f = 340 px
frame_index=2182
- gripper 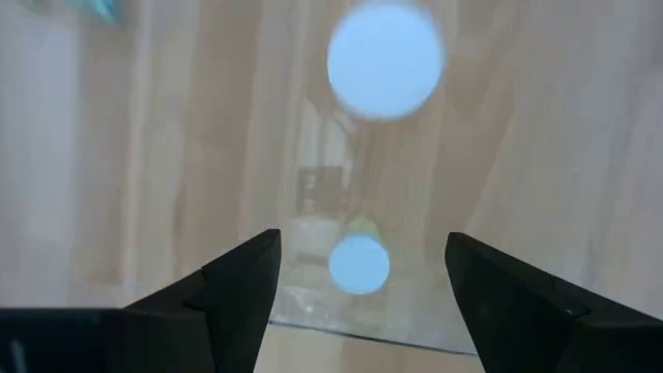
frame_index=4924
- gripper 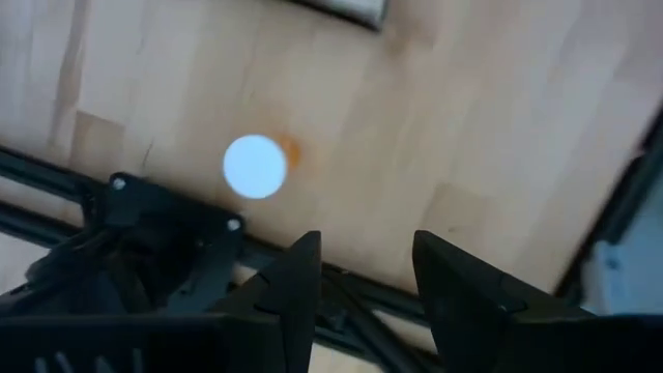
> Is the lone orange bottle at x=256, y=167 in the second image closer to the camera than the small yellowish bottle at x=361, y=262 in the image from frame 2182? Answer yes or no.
no
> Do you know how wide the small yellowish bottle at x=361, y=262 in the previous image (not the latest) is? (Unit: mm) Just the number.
26
